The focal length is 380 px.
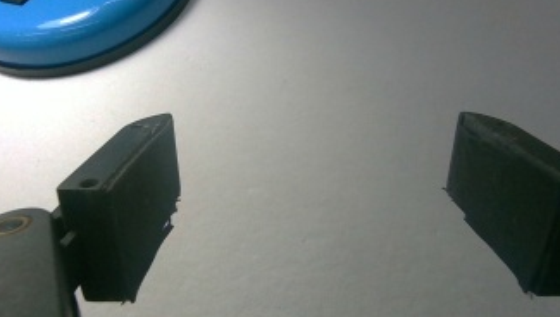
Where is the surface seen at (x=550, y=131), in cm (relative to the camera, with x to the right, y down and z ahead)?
(11.5, -1.1, 15.6)

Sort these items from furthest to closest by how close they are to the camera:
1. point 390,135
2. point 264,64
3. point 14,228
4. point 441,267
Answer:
point 264,64, point 390,135, point 441,267, point 14,228

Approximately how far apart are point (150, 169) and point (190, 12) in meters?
0.16

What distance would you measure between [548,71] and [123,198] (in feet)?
0.63

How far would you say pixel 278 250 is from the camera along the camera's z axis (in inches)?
5.58

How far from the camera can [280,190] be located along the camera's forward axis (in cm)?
15.3

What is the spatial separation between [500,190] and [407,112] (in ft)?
0.30

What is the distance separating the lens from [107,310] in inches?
5.38

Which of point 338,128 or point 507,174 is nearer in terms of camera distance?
point 507,174

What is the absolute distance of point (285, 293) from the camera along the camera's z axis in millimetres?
134

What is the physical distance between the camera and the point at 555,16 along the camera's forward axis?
18.8 cm

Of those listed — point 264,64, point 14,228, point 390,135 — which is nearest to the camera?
point 14,228

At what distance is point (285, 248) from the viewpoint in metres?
0.14

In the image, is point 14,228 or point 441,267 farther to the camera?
point 441,267

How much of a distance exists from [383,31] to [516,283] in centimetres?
13.0

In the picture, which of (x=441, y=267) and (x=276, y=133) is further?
(x=276, y=133)

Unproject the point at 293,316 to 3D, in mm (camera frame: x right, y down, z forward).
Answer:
(5, 54, 130)

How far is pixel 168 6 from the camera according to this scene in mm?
205

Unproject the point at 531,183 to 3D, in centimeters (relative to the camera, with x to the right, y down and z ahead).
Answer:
(4.9, 0.5, 7.2)

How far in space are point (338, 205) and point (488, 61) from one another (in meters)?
0.11

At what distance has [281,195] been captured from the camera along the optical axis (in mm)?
153

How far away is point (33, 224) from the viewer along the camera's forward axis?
6.6 cm

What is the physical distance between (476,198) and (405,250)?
0.06 meters
